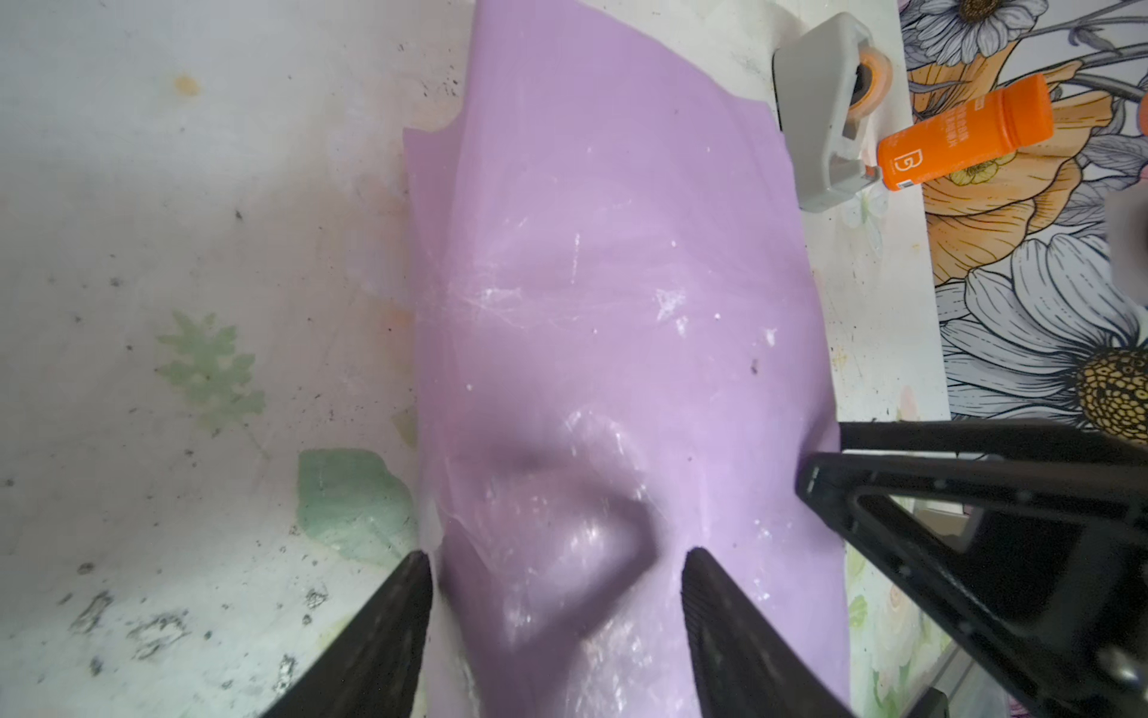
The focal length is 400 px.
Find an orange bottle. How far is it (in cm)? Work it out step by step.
Pixel: (998, 123)
Edges: (956, 107), (976, 164)
Size in pixels = √((976 − 956)² + (164 − 107)²) = 60 px
Physical size ≈ 5.1 cm
Distance = focal length × physical size / size in pixels = 400 × 5.1 / 60 = 34.0 cm
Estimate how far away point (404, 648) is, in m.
0.080
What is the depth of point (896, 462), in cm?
11.5
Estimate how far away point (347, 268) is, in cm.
14.5
